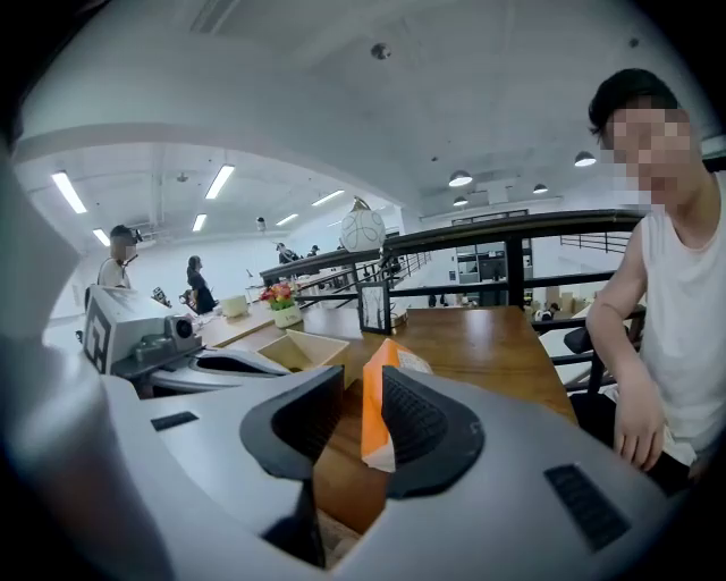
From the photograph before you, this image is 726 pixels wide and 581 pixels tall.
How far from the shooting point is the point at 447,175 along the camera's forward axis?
161.98 inches

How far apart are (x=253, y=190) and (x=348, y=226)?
4.866m

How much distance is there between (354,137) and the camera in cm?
217.3

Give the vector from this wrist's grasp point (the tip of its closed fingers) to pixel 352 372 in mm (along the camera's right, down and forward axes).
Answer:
(-16, 114, 197)

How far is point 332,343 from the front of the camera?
1.070ft

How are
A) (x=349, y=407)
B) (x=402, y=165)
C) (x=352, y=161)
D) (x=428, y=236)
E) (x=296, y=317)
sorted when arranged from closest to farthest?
(x=349, y=407), (x=428, y=236), (x=296, y=317), (x=352, y=161), (x=402, y=165)

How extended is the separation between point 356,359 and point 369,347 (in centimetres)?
5.3

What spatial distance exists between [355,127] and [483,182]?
14.761 ft

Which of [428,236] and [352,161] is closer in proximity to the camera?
[428,236]

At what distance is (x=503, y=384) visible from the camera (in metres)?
0.203

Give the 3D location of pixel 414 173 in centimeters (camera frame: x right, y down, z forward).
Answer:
(133.7, -297.4, 396.2)

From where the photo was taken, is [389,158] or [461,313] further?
[389,158]

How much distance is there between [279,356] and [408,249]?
0.560 metres

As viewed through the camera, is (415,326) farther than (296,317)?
No

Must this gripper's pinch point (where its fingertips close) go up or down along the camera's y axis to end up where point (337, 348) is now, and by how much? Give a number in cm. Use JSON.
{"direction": "down", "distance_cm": 7.3}

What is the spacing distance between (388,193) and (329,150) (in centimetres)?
174.2

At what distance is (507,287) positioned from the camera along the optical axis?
51.1 cm

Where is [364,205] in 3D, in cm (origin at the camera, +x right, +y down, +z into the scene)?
(0.2, -22.9, 46.7)

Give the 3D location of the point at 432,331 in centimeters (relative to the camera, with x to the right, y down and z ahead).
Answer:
(18.3, 12.5, 42.8)

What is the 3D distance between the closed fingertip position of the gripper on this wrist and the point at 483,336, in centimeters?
37.8

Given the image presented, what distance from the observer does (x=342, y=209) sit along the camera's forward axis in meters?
5.262

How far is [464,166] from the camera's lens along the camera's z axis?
3.665 m

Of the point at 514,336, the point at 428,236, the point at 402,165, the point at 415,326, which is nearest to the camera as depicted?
the point at 514,336

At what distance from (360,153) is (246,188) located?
3.139 meters

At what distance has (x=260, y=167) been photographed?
9.713ft

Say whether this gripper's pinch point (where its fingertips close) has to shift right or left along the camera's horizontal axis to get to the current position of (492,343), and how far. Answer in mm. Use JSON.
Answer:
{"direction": "right", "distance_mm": 286}

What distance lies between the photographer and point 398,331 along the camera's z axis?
0.471 metres
